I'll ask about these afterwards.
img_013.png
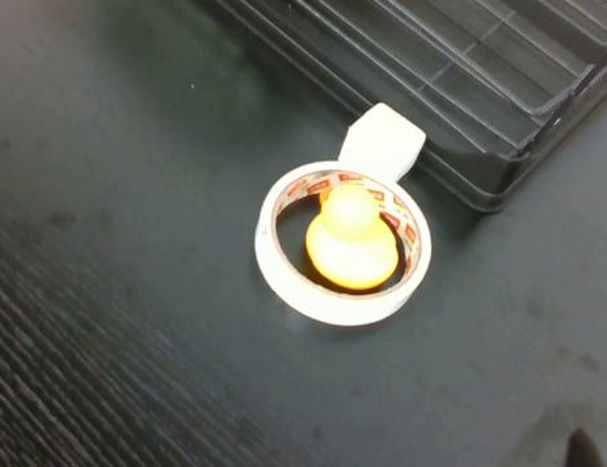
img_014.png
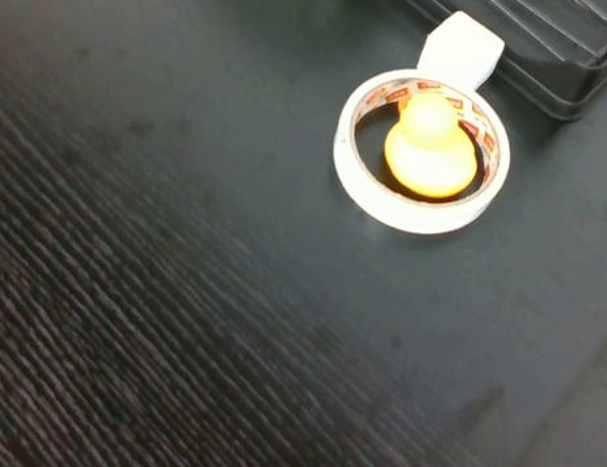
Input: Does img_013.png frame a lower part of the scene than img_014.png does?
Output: no
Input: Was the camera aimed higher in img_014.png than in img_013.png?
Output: no
